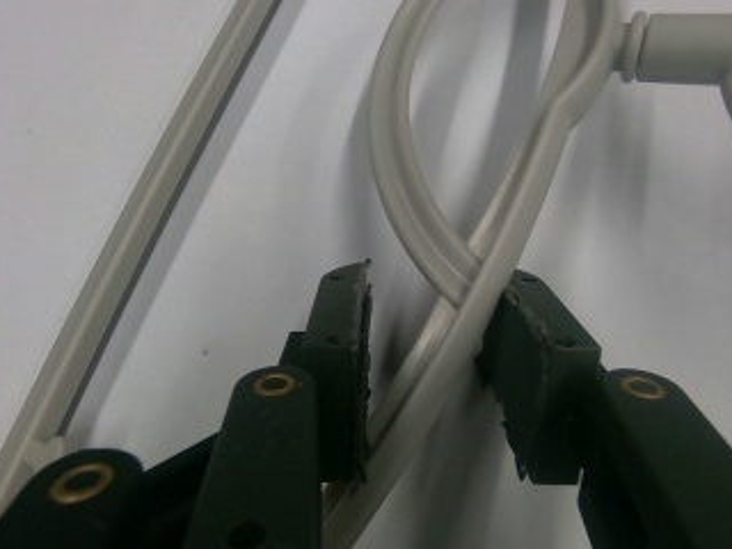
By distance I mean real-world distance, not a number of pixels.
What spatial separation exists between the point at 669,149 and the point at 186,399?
0.438 ft

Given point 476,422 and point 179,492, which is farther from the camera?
point 476,422

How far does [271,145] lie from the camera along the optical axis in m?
0.143

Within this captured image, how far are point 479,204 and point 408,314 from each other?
0.034 metres

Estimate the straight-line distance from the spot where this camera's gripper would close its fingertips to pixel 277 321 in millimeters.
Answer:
38

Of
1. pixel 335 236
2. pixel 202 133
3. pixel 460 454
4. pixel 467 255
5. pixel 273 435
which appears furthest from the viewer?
pixel 202 133

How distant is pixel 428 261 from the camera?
8.7 centimetres

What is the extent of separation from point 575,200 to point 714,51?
46 mm

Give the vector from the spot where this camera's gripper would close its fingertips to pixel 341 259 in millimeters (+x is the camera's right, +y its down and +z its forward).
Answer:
(-20, -10, 14)

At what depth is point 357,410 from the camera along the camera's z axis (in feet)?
0.251

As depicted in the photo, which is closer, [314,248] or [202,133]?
[314,248]

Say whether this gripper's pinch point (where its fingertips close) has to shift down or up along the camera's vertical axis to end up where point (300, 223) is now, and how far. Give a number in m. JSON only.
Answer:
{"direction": "up", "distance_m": 0.020}

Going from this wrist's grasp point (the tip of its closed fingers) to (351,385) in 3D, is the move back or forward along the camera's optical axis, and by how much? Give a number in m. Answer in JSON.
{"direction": "back", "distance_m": 0.037}

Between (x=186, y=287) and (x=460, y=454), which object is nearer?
(x=460, y=454)

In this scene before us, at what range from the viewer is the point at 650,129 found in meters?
0.123

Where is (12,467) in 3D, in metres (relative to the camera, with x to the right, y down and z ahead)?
(-0.070, 0.038, 0.100)

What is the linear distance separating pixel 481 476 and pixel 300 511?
0.212ft

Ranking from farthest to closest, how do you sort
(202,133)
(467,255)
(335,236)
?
(202,133), (335,236), (467,255)

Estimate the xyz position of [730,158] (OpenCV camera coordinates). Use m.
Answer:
(0.088, -0.028, 0.116)

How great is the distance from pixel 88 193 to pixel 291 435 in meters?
0.123

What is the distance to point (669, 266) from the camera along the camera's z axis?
0.110 m

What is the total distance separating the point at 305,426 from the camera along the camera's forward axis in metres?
0.063

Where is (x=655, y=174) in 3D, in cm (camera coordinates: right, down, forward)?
(7.1, -2.4, 11.8)

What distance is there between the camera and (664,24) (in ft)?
0.261

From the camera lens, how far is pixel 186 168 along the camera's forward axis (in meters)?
0.145

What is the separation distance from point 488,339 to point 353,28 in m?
0.112

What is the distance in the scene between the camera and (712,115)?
0.396ft
